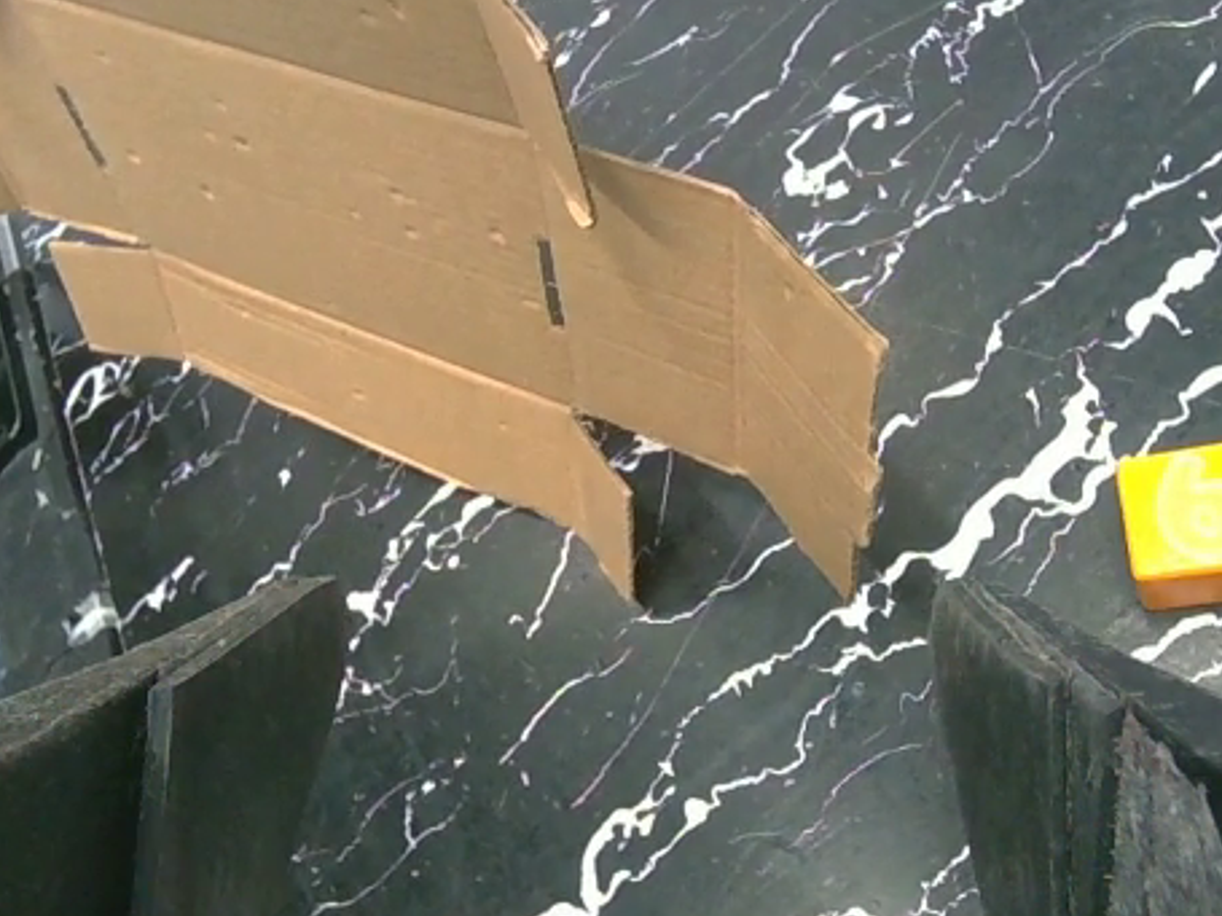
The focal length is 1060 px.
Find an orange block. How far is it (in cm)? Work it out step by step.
Location: (1196, 506)
Opposite edges: (1185, 449), (1211, 602)
Apparent span = sqrt((1211 - 1185)**2 + (602 - 449)**2) = 155 px
True span ~ 3.5 cm
Distance = focal length * true span / apparent span = 1060 * 3.5 / 155 = 23.9 cm
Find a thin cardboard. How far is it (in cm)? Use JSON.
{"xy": [205, 44], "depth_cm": 26.4}
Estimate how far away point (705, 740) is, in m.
0.29
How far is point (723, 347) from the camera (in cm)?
25.3
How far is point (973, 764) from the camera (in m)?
0.13
